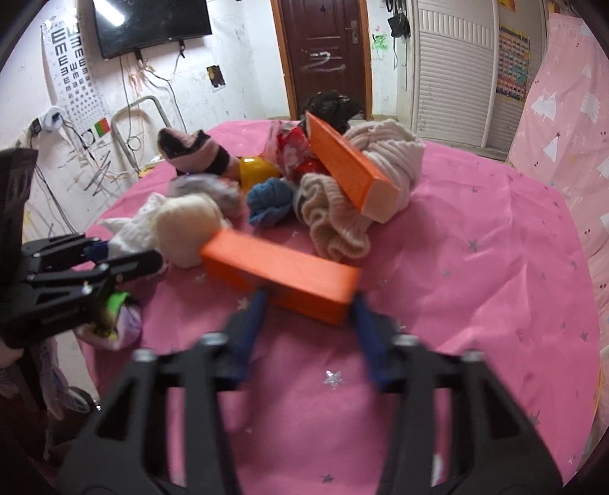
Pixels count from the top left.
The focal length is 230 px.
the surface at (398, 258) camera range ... 0.143m.
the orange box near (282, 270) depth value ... 0.116m.
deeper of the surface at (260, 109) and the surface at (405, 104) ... The surface at (260, 109).
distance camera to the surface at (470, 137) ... 1.548m.
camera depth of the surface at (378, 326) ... 0.085m.
